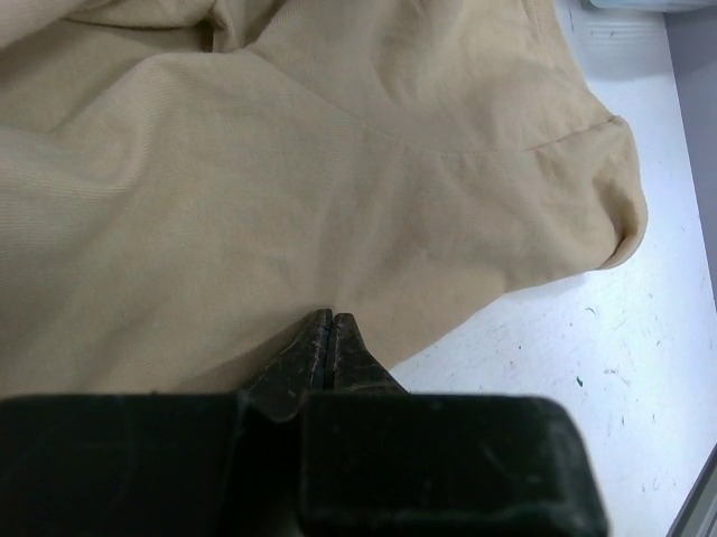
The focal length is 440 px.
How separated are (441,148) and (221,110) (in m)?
0.09

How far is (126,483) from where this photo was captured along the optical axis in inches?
1.22

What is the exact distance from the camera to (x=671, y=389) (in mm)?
340

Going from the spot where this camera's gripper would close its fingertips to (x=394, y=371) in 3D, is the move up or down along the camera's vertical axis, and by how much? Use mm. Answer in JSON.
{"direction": "down", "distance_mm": 22}

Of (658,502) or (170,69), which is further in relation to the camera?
(658,502)

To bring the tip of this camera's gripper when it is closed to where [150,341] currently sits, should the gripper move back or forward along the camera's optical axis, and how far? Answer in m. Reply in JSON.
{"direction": "back", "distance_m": 0.032}

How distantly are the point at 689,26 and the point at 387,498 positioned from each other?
531mm

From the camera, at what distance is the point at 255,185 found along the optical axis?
0.443 ft

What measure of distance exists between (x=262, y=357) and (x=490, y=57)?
0.17 m

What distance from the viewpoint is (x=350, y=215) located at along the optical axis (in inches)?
6.10

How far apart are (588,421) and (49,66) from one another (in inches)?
11.83

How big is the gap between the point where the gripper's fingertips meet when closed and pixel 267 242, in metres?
0.04

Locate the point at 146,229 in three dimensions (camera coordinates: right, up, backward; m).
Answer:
(-0.054, 0.011, -0.115)

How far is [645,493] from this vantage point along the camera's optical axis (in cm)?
30.2

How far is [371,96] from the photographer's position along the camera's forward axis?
16.1 centimetres

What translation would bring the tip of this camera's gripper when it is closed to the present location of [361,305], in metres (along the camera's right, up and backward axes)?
(0.009, 0.005, -0.010)

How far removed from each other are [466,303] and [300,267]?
8.1 centimetres

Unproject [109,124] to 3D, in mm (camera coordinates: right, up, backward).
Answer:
(-61, 37, -110)

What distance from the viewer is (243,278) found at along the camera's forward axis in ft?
0.43

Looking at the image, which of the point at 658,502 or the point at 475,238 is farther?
the point at 658,502

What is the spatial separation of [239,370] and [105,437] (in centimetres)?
10.2

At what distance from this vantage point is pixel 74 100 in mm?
113

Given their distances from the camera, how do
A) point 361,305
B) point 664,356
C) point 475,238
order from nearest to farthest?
point 361,305
point 475,238
point 664,356

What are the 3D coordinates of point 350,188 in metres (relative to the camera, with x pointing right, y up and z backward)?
(0.000, 0.030, -0.154)

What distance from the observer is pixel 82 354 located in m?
0.11

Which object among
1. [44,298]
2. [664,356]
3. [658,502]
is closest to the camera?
[44,298]

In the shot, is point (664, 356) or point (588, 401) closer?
point (588, 401)
